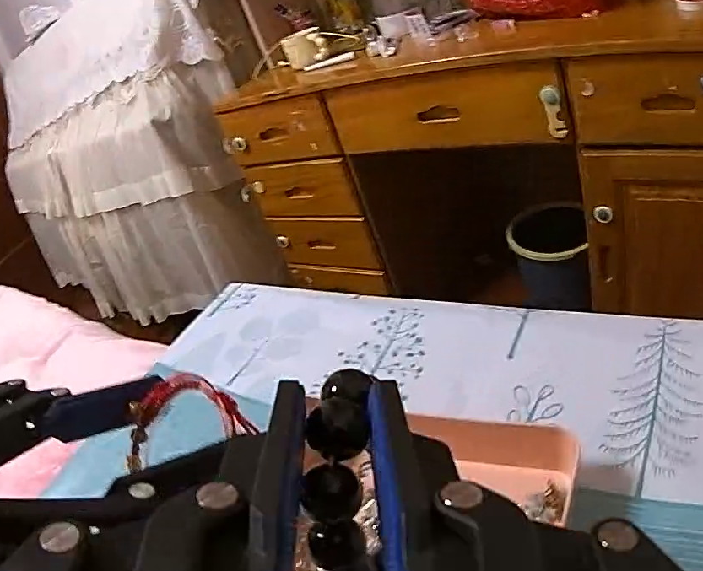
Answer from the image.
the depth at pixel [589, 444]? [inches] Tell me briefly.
The depth is 11.0 inches.
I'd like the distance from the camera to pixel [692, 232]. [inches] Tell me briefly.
About 29.7 inches.
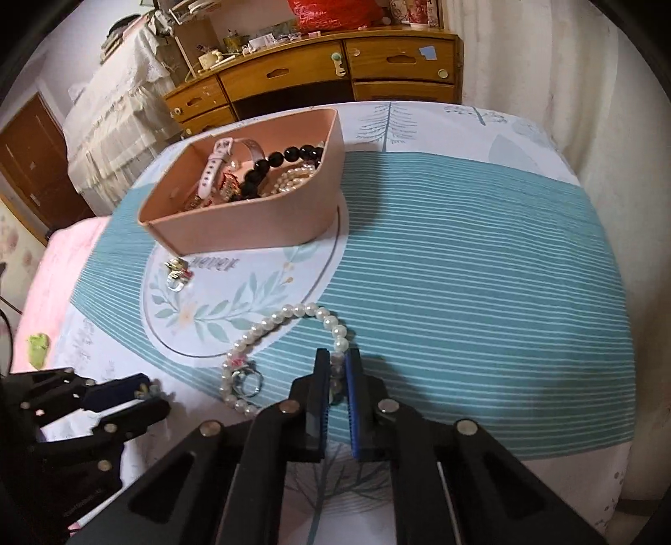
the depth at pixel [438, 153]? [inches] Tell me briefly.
The depth is 7.8 inches.
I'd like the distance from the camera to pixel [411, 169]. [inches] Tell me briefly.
About 7.6 inches.
